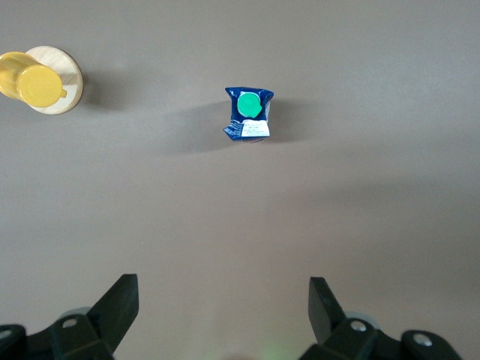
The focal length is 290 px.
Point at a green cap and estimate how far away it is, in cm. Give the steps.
Location: (249, 106)
Edges: (249, 92), (249, 117)
Apparent span = 117 - 92 = 25 px
Real span ≈ 3.3 cm
Depth = focal length × real span / apparent span = 290 × 3.3 / 25 = 38.3 cm
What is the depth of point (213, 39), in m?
0.56
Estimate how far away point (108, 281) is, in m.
0.66
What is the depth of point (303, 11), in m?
0.55
